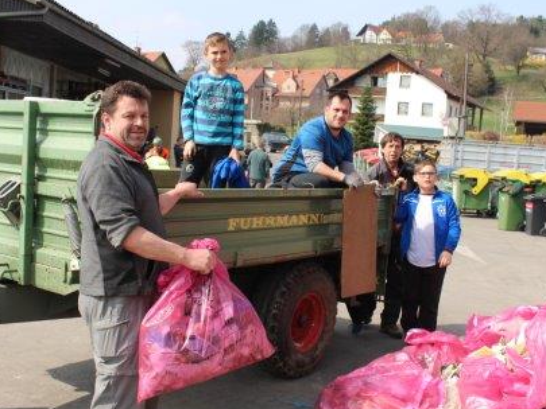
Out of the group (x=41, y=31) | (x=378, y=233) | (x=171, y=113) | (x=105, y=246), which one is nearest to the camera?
(x=105, y=246)

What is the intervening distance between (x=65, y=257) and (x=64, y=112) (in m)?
0.74

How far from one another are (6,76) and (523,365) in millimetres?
16798

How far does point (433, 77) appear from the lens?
224ft

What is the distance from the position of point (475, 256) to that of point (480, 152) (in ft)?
63.7

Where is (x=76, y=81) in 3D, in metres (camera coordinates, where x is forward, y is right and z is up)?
(23.02, -6.09, 3.81)

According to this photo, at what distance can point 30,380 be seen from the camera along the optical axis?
199 inches

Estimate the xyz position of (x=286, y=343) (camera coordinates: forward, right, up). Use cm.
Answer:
(522, 10, -100)

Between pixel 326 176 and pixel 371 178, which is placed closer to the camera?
pixel 326 176

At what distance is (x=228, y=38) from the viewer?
5410mm

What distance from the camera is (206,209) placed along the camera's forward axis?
4.20 meters

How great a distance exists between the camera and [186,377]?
330 centimetres

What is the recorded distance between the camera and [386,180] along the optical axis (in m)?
6.73

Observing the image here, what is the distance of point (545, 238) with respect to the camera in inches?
711

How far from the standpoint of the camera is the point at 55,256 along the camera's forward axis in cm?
376

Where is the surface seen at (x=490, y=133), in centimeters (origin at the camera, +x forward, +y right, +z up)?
(5896, 1754, 572)

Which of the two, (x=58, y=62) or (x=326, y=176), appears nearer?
(x=326, y=176)

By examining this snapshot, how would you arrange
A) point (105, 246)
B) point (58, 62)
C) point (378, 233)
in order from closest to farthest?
point (105, 246) → point (378, 233) → point (58, 62)

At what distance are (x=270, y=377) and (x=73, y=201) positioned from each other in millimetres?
2451

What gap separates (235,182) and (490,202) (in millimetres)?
18835

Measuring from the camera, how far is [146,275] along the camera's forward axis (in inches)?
134

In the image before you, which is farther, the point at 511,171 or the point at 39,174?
the point at 511,171

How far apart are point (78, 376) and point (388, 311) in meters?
2.99
